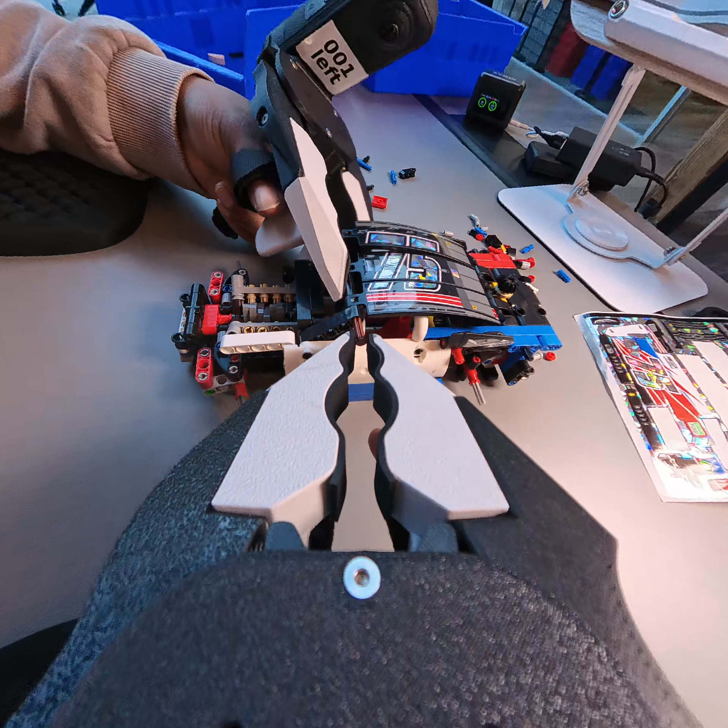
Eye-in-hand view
In this photo, does the surface at column 575, row 120 lie less than 220 centimetres from the point the shot was taken from? -> No
Which sits in front relative to the camera, the surface at column 646, row 319 or the surface at column 76, row 317? -> The surface at column 76, row 317
For this image, determine the depth of the surface at column 218, row 428. Measure in cm. A rough figure will do. Don't use digits. -> Eight centimetres
i need the depth for the surface at column 626, row 598
Measure in cm. A rough figure will do. Don't use digits. -> Seventeen centimetres
closest to cam between the surface at column 680, row 152 and the surface at column 354, row 326? -> The surface at column 354, row 326
